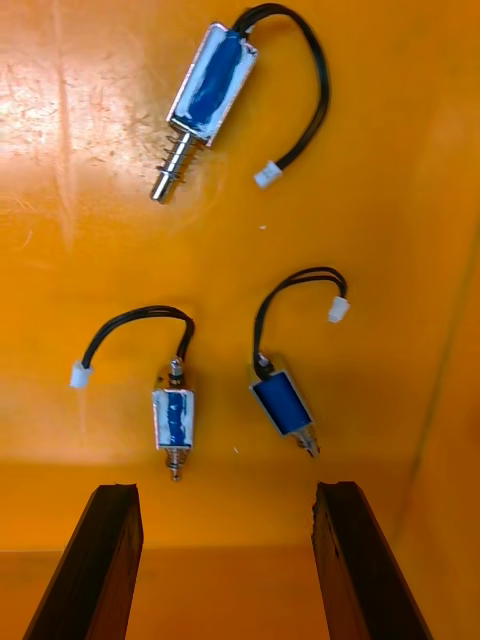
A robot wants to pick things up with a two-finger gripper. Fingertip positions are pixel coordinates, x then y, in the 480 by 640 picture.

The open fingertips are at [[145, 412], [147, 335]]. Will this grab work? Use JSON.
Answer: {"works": false, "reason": "too_narrow"}

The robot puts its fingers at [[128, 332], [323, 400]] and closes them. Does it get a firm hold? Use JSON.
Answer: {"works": false, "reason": "finger_hits_object"}

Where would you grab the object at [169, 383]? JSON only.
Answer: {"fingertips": [[60, 379], [223, 372]]}

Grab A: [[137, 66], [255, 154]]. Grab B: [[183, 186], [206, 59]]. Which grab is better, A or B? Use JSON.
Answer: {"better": "A", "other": "too_narrow"}

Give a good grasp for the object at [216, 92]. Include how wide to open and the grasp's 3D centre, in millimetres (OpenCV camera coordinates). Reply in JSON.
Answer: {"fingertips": [[139, 93], [246, 155]], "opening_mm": 38, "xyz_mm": [-12, -60, 126]}

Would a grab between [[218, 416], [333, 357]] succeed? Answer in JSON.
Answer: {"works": true}

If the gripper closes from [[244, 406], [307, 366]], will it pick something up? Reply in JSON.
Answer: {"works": true}

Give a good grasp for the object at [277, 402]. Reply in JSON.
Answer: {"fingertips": [[243, 424], [326, 383]]}

